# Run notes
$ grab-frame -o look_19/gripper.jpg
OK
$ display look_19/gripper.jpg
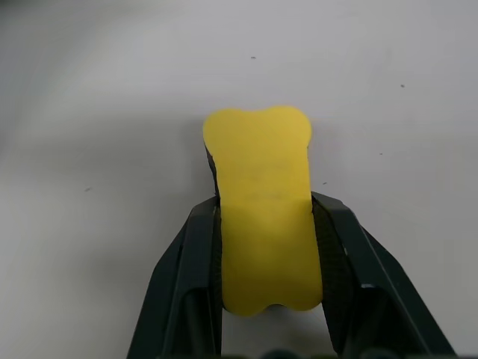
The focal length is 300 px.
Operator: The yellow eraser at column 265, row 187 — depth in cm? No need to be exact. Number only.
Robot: 9
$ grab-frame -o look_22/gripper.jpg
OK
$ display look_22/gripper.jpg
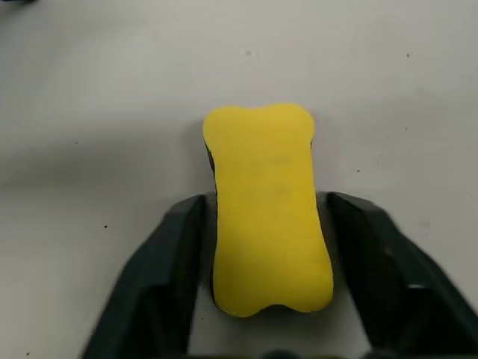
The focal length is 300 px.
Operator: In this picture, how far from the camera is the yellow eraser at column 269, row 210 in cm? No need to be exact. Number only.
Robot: 9
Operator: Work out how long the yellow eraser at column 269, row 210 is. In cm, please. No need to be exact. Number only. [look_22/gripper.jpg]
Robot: 7
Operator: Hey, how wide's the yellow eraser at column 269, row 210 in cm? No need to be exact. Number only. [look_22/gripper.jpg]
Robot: 3
